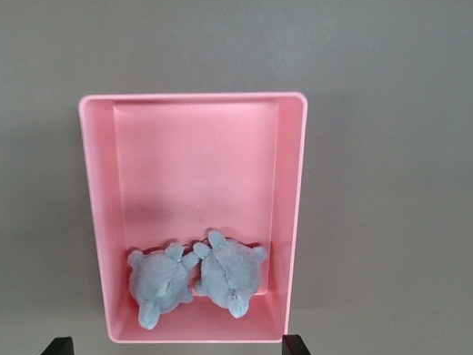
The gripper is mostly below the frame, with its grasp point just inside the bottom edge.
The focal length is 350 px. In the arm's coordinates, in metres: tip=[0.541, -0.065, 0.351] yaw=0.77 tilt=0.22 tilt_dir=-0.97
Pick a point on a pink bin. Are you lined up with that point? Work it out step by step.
Pink bin: pixel (182, 166)
Spot straight below the gripper: (200, 173)
Offset right in the image ≈ -0.025 m
Offset up in the image ≈ 0.010 m
Image right, in the arm's axes = (cos(yaw), sin(yaw)) = (cos(0.77), sin(0.77)) = (0.718, 0.696)
Image up, in the arm's axes = (-sin(yaw), cos(yaw)) = (-0.696, 0.718)
Move = offset right · image right + offset up · image up = -0.025 · (0.718, 0.696) + 0.010 · (-0.696, 0.718) = (-0.025, -0.010) m
Goal = tip + move = (0.541, -0.065) + (-0.025, -0.010) = (0.516, -0.075) m
Length of the move = √((-0.025)² + (-0.010)²) = 0.027 m
Lined up (within 0.02 m)? 0.027 ≥ 0.02, so no
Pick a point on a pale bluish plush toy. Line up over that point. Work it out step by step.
Pale bluish plush toy: pixel (230, 266)
Spot straight below the gripper: (200, 173)
Offset right in the image ≈ 0.042 m
Offset up in the image ≈ -0.116 m
Image right, in the arm's axes = (cos(yaw), sin(yaw)) = (cos(0.77), sin(0.77)) = (0.718, 0.696)
Image up, in the arm's axes = (-sin(yaw), cos(yaw)) = (-0.696, 0.718)
Move = offset right · image right + offset up · image up = 0.042 · (0.718, 0.696) + (-0.116) · (-0.696, 0.718) = (0.111, -0.054) m
Goal = tip + move = (0.541, -0.065) + (0.111, -0.054) = (0.652, -0.119) m
Length of the move = √(0.111² + (-0.054)²) = 0.123 m
Lined up to begin with (within 0.02 m)? 0.123 ≥ 0.02, so no
